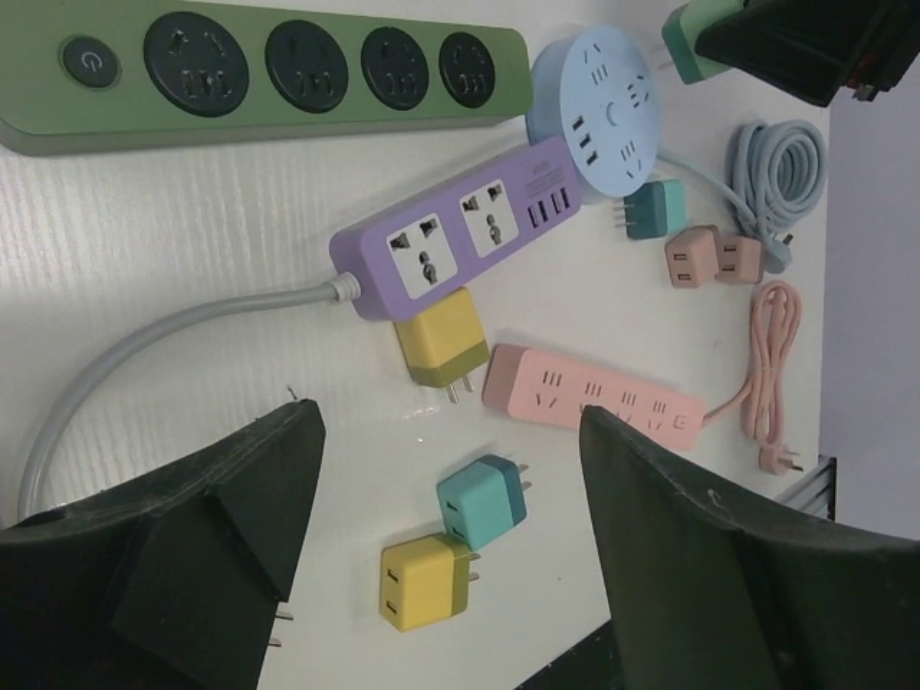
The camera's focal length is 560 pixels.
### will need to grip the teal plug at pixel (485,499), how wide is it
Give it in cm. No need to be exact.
About 5 cm

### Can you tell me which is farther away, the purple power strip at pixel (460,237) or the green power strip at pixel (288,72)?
The purple power strip

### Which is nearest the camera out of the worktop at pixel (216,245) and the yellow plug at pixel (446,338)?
The worktop

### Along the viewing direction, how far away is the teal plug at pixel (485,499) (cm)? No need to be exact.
About 33 cm

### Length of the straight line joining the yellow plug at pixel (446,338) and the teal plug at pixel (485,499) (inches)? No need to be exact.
About 4 in

